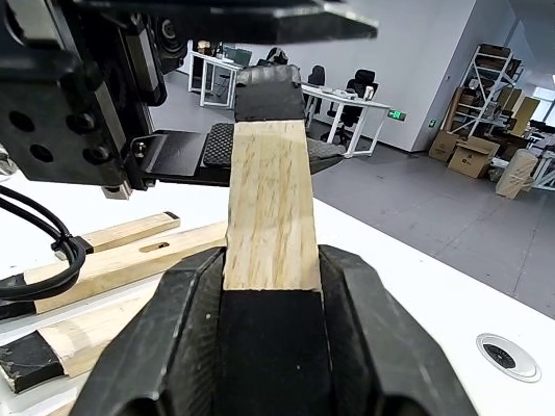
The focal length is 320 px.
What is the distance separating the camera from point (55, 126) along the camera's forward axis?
0.10m

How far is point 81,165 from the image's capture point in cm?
11.2

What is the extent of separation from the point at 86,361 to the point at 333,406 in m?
0.20

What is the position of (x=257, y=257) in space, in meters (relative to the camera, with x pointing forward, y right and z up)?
(0.094, -0.006, -0.015)

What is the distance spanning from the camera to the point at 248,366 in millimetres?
73

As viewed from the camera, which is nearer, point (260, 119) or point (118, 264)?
point (260, 119)

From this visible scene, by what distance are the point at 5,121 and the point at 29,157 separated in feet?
0.04

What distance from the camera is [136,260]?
28.6 centimetres

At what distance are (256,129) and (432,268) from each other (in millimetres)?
417

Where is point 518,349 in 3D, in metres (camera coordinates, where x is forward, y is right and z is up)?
(0.332, 0.260, -0.154)

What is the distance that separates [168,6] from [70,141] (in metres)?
0.05

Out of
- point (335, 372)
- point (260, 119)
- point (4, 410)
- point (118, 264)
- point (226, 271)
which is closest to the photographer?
point (335, 372)

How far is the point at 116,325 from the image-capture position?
0.22 metres

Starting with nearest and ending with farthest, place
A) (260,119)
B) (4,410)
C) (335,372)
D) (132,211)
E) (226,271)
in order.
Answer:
(335,372) < (226,271) < (260,119) < (4,410) < (132,211)

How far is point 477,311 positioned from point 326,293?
39.3cm

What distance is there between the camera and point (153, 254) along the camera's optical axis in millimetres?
301

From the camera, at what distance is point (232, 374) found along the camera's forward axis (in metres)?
0.07

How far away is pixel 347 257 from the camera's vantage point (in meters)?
0.08

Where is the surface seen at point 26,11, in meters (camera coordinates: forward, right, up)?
(0.085, -0.065, 0.051)

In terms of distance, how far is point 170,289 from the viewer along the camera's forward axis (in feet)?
0.22

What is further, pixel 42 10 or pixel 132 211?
pixel 132 211

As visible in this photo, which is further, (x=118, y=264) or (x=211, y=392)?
(x=118, y=264)
